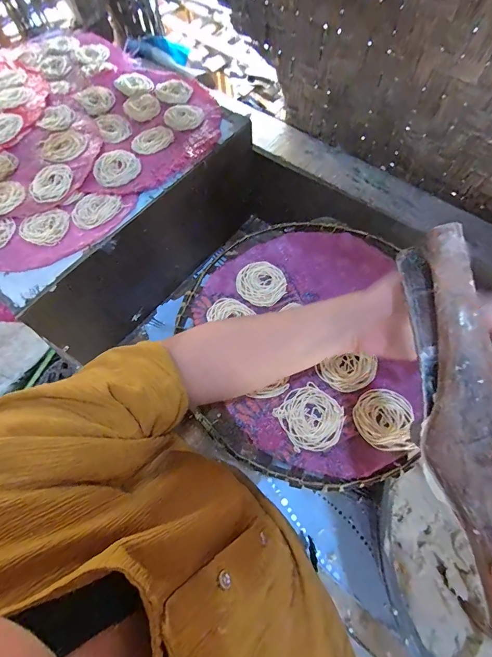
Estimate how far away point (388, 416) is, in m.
0.395
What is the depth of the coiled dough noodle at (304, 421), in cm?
41.1
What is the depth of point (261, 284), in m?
0.493
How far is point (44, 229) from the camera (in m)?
0.513
